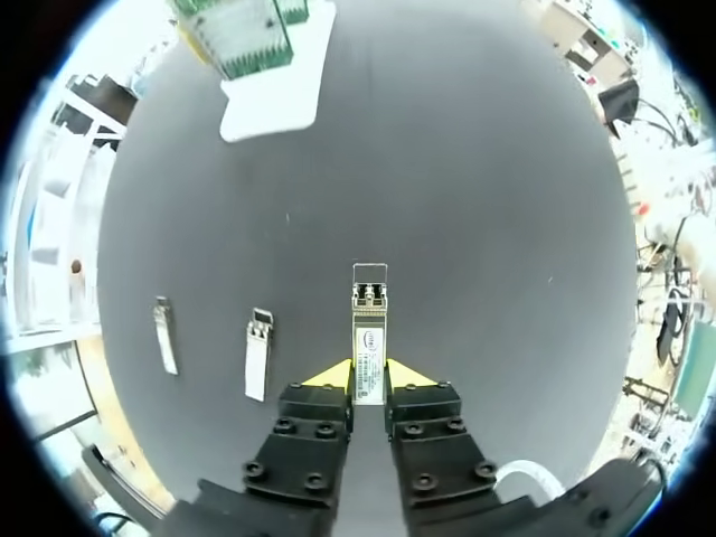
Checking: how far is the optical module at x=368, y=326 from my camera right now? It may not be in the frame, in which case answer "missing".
Roughly 122 mm from the viewpoint.

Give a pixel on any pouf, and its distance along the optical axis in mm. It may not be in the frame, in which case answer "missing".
missing

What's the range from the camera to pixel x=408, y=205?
Pixel x=408, y=205 sits about 140 mm away.

